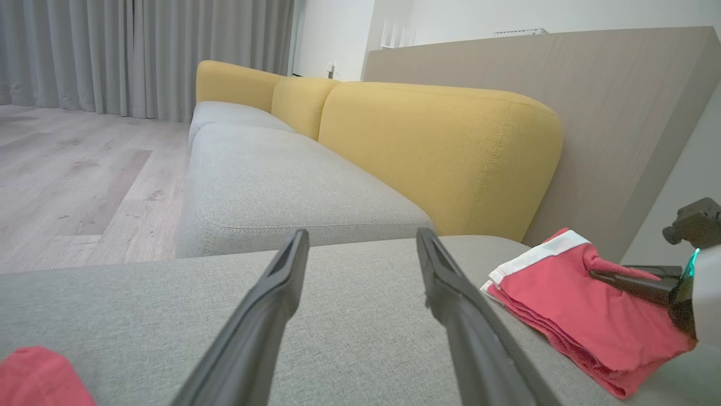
Tell me the distance from the viewpoint to the surface at 74,38. Answer in cm. Roughly is fine.
=> 227 centimeters
Is the surface at 65,102 at a shallower depth than the yellow backrest at pixel 439,152? (yes/no)
=> no
What distance separates the surface at 98,244 from the camera (cm)? Roughly is fine.
=> 84 centimeters
the depth at the surface at 413,215 (cm)? Roughly is fine.
=> 69 centimeters
